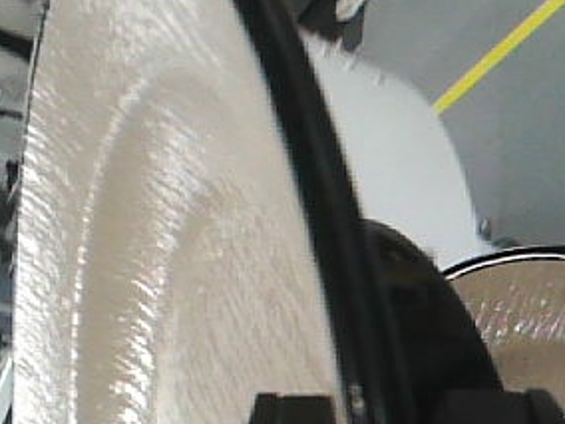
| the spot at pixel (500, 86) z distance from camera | 236.3 centimeters |
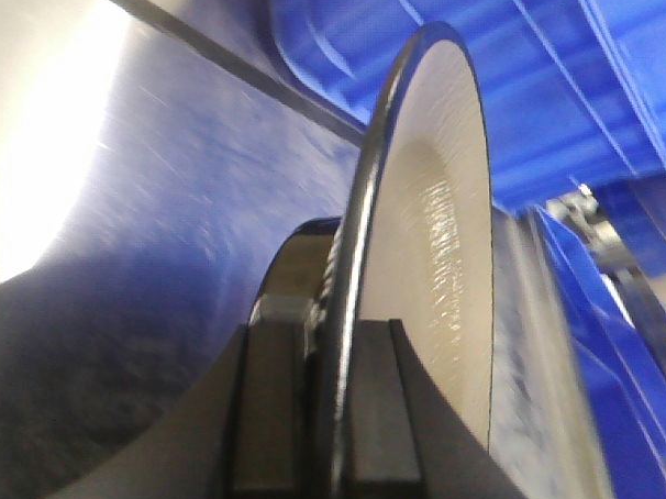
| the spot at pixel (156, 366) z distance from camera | 20.4 centimeters |
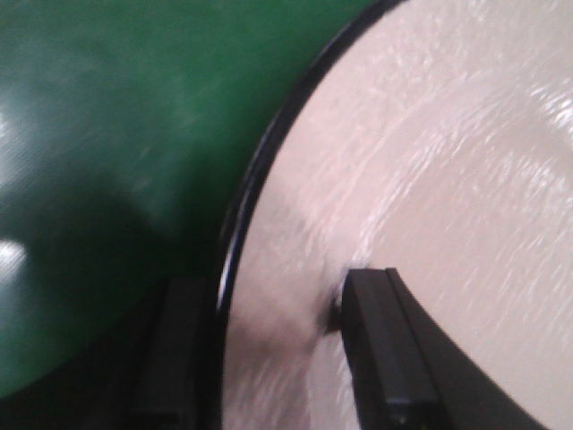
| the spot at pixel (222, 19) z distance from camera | 11.9 centimeters |
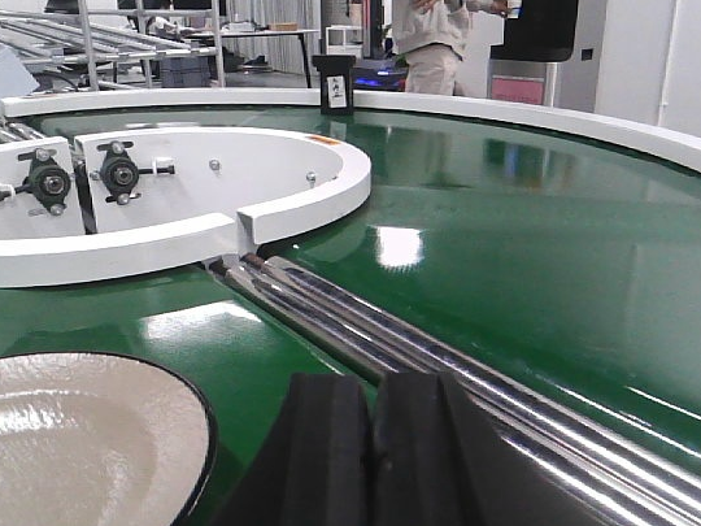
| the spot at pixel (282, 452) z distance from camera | 9.1 centimeters |
